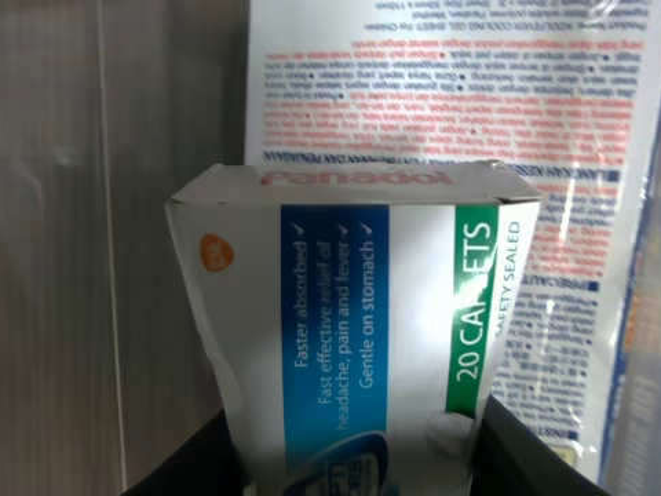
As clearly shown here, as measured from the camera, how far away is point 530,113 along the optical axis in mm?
103

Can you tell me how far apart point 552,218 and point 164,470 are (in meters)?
0.096

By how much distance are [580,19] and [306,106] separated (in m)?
0.067

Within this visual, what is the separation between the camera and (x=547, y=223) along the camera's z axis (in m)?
0.106

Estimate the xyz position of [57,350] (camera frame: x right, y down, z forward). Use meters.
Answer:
(-0.115, 0.043, 0.194)

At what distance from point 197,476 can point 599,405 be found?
0.338 ft

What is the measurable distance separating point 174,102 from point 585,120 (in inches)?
5.21

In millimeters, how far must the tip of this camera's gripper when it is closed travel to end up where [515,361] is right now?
49

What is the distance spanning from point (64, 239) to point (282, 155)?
0.382 feet

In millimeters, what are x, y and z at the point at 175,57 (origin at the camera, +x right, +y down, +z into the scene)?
(-54, -67, 159)

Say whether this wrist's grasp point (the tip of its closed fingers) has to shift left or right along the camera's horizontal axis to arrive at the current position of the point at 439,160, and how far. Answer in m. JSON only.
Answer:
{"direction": "right", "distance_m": 0.023}

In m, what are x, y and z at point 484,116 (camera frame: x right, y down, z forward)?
(0.037, -0.032, 0.105)

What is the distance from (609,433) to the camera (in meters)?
0.117

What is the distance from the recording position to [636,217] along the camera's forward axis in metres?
0.102

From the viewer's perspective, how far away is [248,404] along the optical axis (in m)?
0.066

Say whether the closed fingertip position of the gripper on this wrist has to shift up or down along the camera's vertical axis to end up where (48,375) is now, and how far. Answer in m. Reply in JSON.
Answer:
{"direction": "down", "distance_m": 0.021}

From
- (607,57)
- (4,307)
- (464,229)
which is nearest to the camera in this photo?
(464,229)

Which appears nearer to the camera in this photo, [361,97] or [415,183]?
[415,183]

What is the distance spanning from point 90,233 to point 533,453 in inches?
6.86

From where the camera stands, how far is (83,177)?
17.7 centimetres

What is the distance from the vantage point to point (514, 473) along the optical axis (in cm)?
6.1

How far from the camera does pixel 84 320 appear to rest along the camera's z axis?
187 mm

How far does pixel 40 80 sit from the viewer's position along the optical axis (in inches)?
6.96

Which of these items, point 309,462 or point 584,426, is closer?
point 309,462

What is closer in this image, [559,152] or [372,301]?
[372,301]

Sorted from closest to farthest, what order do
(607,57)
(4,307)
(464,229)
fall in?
(464,229) < (607,57) < (4,307)

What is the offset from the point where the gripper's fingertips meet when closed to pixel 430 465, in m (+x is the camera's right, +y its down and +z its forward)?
(0.012, 0.001, -0.025)
